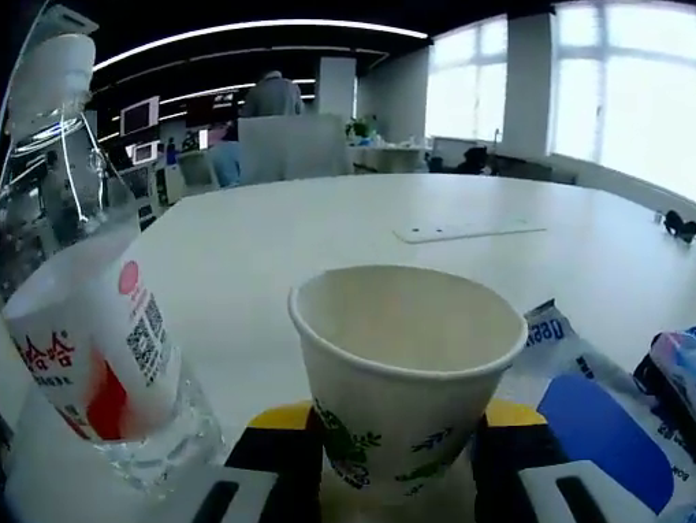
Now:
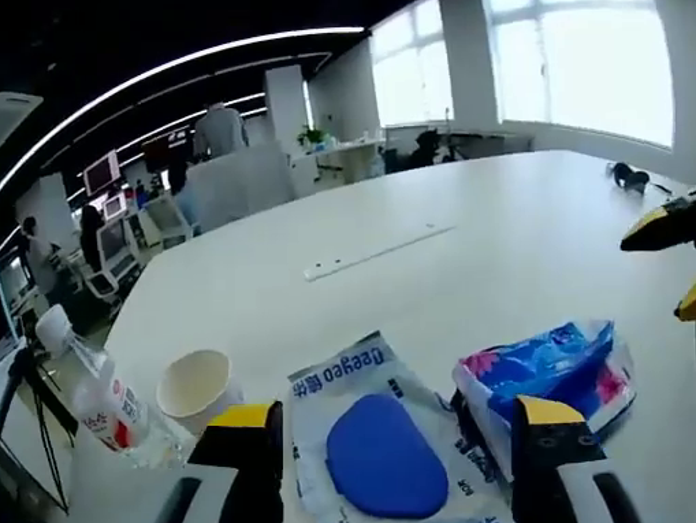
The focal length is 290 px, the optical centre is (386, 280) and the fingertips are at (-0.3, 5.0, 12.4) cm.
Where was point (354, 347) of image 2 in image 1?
[533, 313]
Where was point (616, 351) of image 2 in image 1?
out of view
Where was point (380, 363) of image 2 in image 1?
[561, 338]
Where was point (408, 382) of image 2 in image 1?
[598, 362]
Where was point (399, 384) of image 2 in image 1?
[589, 363]
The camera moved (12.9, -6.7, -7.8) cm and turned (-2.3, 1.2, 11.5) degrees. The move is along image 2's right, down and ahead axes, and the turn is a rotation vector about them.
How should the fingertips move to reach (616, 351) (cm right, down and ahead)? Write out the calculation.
Match in image 1: out of view, so can't triangulate
Estimated depth ≈ 17.5 cm
Right of the camera ≈ 18.6 cm
Down from the camera ≈ 5.7 cm
Offset = (right, down, depth) − fingertips = (18.6, 5.7, 17.5) − (-0.3, 5.0, 12.4) = (18.9, 0.7, 5.1) cm
Between the fingers? no
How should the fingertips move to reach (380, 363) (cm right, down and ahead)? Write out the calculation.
Match in image 1: (561, 338)
Lens distortion: too large to triangulate
Estimated depth ≈ 25.5 cm
Right of the camera ≈ -0.5 cm
Down from the camera ≈ 7.5 cm
Offset = (right, down, depth) − fingertips = (-0.5, 7.5, 25.5) − (-0.3, 5.0, 12.4) = (-0.2, 2.5, 13.1) cm
Between the fingers? no
